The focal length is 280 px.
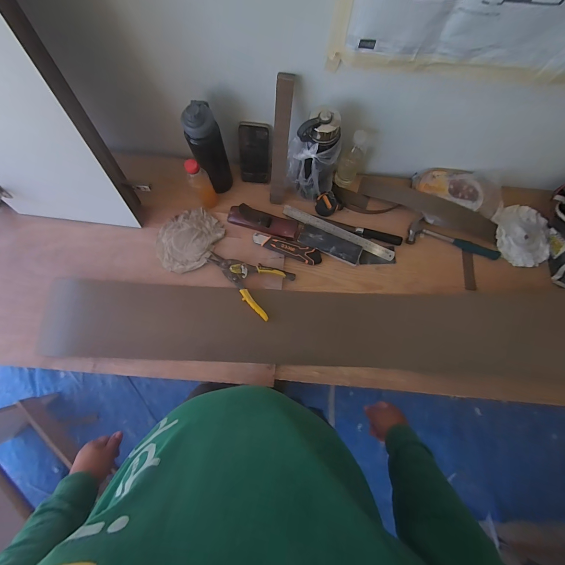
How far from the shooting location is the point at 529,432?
49.49 inches

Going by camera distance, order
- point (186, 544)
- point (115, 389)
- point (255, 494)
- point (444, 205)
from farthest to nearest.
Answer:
point (115, 389), point (444, 205), point (255, 494), point (186, 544)

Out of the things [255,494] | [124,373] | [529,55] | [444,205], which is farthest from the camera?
[444,205]

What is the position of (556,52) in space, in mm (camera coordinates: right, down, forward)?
(437, -367, 446)

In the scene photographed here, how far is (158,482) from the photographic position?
232mm

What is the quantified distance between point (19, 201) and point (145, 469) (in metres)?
0.862

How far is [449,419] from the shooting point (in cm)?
132.3

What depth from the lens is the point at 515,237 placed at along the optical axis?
79.1cm

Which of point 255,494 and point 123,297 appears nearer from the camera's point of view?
point 255,494

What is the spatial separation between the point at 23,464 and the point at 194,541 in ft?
5.719

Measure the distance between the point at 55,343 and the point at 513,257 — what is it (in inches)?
49.47

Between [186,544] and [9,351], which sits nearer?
[186,544]

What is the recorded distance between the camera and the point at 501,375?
2.497 ft

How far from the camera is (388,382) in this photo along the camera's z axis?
2.408 feet

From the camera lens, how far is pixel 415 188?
31.42 inches

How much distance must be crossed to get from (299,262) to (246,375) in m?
0.327

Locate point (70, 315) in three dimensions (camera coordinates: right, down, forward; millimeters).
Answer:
(-555, 86, 732)

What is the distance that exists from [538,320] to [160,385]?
1382 mm

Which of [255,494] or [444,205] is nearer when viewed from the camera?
[255,494]

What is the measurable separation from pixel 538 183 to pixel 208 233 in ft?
2.968

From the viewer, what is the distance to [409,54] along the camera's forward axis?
0.470 metres

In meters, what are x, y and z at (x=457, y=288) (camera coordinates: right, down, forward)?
(0.492, 0.017, 0.784)

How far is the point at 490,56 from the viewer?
1.524ft
